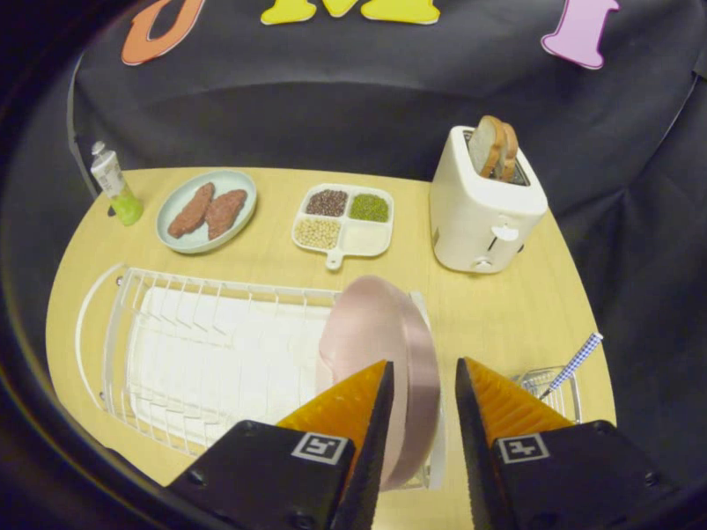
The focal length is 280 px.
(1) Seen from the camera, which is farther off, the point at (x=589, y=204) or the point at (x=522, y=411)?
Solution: the point at (x=589, y=204)
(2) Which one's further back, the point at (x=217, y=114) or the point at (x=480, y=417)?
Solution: the point at (x=217, y=114)
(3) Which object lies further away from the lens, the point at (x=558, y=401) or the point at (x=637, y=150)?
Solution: the point at (x=637, y=150)
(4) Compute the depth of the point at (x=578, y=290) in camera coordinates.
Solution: approximately 0.418 m
